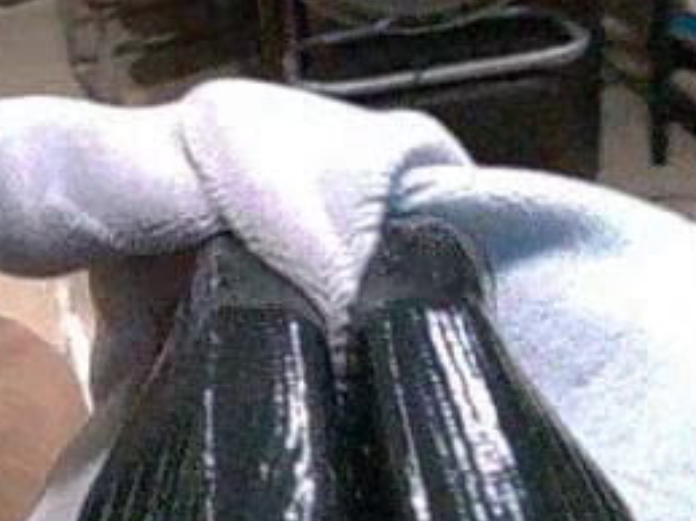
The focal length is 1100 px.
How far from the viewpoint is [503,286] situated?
0.371 ft

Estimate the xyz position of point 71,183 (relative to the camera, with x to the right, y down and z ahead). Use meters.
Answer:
(-0.026, -0.007, 0.101)

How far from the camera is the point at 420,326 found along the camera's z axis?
7.5 cm

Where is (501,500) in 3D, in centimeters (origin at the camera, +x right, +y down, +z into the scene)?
(0.8, 1.4, 6.6)

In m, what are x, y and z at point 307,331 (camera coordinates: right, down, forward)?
(-0.003, 0.005, 0.075)

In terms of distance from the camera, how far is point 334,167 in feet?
0.315

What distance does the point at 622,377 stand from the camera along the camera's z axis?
0.110 meters

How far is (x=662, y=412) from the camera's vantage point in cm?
10.9

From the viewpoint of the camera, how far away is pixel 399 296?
8.0 centimetres

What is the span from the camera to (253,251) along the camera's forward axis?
88mm

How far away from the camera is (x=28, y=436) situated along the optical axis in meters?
0.826

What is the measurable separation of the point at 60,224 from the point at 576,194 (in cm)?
5.2

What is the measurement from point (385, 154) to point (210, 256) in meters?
0.020

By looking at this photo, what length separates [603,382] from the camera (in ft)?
0.361
